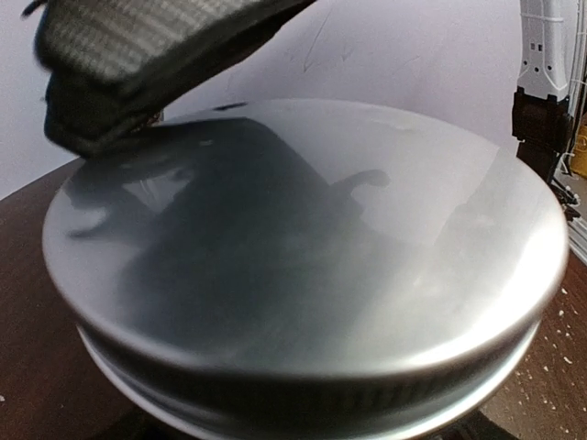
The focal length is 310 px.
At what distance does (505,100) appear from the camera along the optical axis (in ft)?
1.68

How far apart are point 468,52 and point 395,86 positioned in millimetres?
172

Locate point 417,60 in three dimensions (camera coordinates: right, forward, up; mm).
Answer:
(222, 501, 321)

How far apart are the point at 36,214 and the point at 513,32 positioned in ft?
2.76

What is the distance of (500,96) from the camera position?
0.51 metres

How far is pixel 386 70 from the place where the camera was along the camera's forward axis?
1.697ft

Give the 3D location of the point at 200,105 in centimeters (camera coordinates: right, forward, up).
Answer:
(-20.6, 57.5, 25.3)

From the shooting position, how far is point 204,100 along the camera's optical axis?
569mm

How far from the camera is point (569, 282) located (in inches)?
7.45

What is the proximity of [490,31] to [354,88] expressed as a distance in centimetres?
31.5

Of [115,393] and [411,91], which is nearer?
[115,393]

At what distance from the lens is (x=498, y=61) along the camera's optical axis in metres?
0.47

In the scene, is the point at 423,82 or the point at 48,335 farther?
the point at 423,82

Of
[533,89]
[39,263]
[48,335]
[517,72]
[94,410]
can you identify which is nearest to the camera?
[94,410]

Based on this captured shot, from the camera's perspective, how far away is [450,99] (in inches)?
20.84

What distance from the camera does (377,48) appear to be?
1.636 feet

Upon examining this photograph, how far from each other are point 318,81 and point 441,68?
9.61 inches
